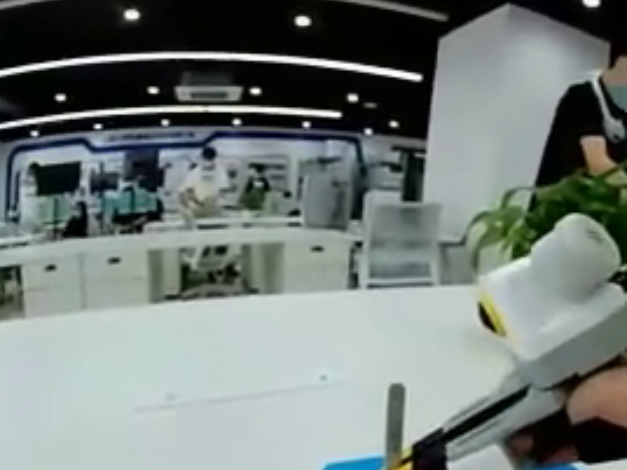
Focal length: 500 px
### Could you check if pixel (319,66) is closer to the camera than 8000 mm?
Yes.

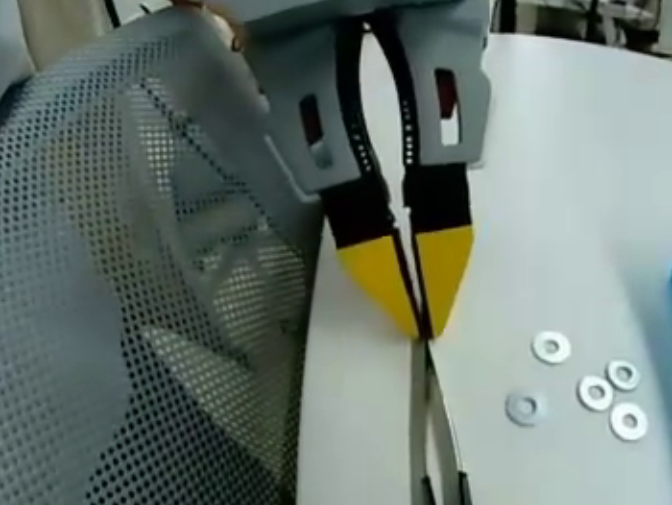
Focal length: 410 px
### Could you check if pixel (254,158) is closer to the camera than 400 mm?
Yes.

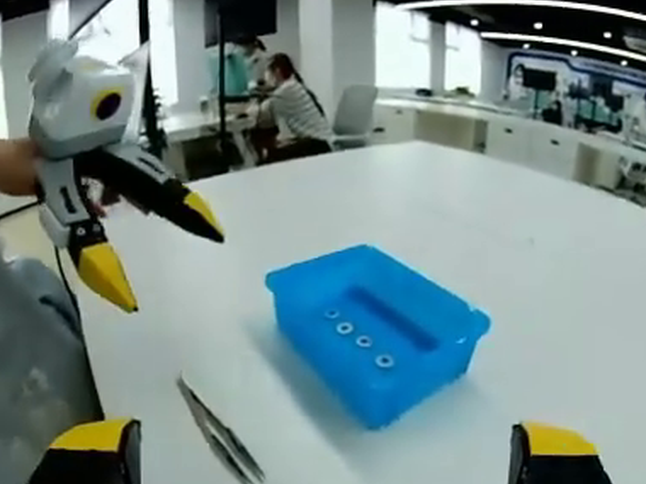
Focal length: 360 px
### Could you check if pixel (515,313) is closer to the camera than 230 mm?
No.

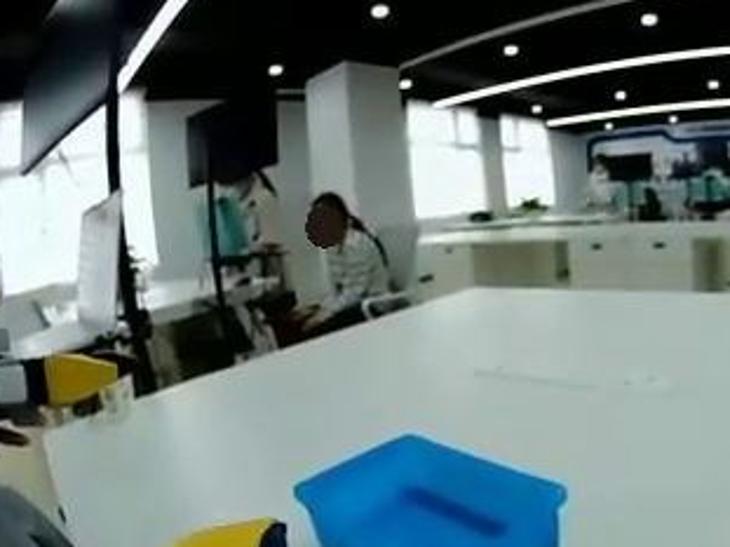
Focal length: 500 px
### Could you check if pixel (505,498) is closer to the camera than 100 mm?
No.

